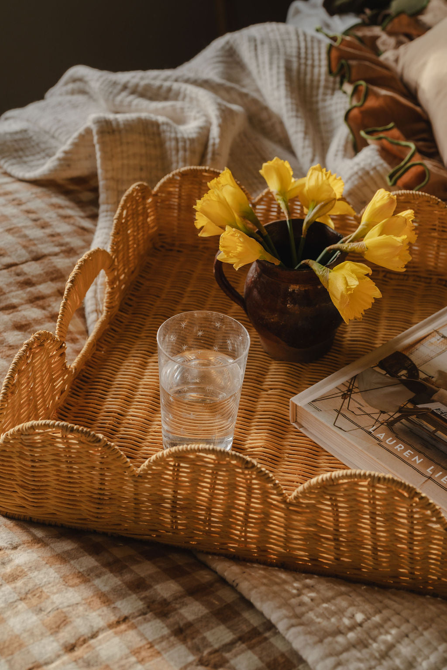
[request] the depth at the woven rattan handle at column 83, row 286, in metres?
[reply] The woven rattan handle at column 83, row 286 is at a depth of 0.885 metres.
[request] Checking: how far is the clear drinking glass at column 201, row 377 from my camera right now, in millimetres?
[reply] The z-distance from the camera to the clear drinking glass at column 201, row 377 is 794 millimetres.
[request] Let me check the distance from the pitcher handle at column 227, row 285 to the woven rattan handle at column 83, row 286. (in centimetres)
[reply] The segment joining the pitcher handle at column 227, row 285 and the woven rattan handle at column 83, row 286 has a length of 14.3 centimetres.
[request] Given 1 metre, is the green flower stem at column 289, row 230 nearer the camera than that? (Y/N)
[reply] Y.
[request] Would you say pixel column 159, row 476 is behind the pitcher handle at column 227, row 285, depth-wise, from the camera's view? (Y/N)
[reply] N.
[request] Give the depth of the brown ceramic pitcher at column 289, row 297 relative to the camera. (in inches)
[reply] The distance between the lens and the brown ceramic pitcher at column 289, row 297 is 33.0 inches.
